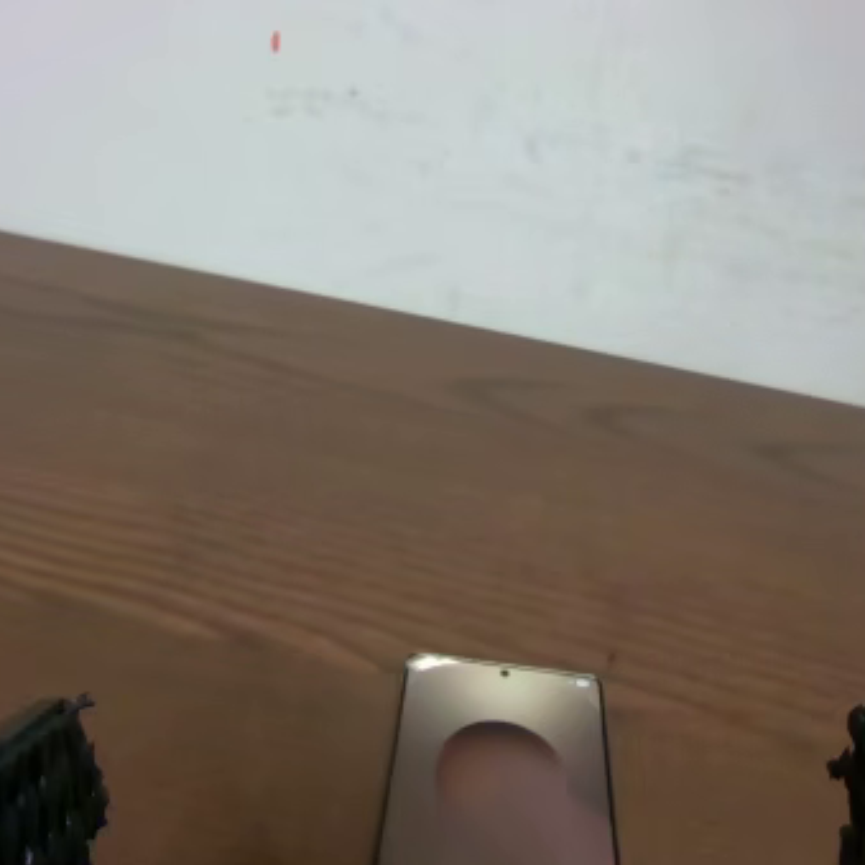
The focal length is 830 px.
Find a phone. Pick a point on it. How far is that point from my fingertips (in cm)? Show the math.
Where the fingertips would meet: at (482, 753), depth ≈ 9.5 cm
Phone: at (498, 815), depth ≈ 27.5 cm
Ahead = object depth - fingertip depth = 27.5 - 9.5 = 18.0 cm
Right of the fingertips ≈ 0.4 cm
Down from the fingertips ≈ 8.4 cm
Distance = √(ahead² + right² + down²) = √(18.0² + 0.4² + 8.4²) = 19.9 cm
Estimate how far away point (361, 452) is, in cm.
44.0
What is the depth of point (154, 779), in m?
0.264
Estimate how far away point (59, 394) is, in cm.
43.5
